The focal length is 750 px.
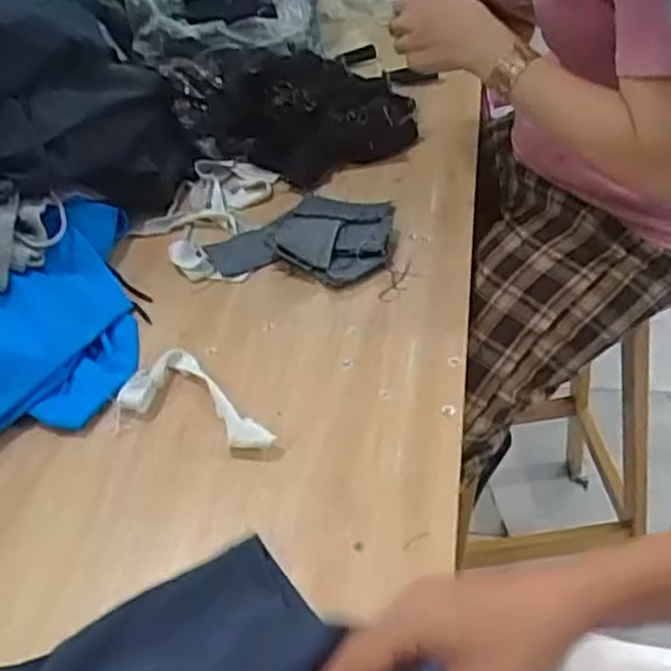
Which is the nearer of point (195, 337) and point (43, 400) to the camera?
point (43, 400)

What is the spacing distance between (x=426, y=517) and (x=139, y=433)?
271mm

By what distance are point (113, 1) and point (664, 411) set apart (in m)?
1.381

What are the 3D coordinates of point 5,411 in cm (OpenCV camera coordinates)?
(-29.7, 6.8, 67.7)

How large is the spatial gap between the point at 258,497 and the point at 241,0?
716mm

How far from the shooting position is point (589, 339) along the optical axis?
77.5 cm

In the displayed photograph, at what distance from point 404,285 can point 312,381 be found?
162 millimetres

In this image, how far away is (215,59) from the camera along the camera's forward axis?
904 mm

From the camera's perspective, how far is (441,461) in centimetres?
62.3

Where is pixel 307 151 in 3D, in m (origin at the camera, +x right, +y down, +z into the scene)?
(-0.036, -0.244, 0.999)

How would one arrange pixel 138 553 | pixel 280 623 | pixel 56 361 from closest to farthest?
pixel 280 623, pixel 138 553, pixel 56 361

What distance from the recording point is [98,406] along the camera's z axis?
69.6 cm

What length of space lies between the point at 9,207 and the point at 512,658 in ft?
2.108

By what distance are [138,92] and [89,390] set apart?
0.413m

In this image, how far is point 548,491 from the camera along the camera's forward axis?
5.129ft

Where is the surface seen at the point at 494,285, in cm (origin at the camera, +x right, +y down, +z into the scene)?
(16.4, -5.2, 77.6)

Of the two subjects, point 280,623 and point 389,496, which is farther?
point 389,496

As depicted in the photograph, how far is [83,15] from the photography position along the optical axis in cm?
90.8

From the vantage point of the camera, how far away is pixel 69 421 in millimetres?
687

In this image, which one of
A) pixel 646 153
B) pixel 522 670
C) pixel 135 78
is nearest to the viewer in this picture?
pixel 522 670

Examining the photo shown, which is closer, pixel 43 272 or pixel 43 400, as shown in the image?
pixel 43 400

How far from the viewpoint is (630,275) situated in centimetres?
77.3

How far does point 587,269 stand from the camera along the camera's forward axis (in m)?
0.771
